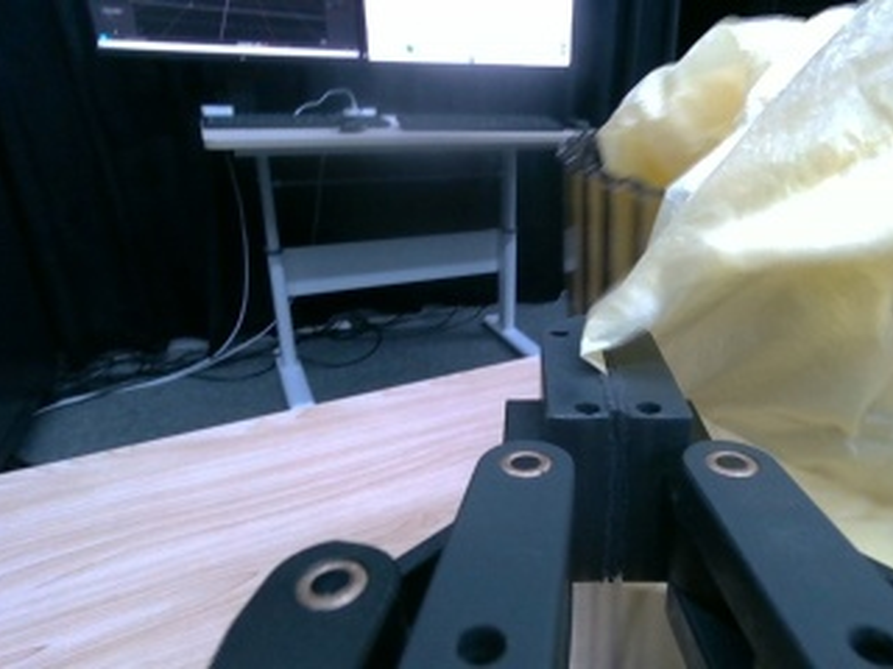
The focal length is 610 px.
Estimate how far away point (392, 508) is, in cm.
40.0
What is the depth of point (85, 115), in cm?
157.6
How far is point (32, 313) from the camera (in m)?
1.560
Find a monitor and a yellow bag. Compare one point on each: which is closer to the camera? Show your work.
Monitor: pixel (419, 32), depth ≈ 164.4 cm
Yellow bag: pixel (869, 288), depth ≈ 10.1 cm
Compare the depths: 10.1 < 164.4
Answer: yellow bag
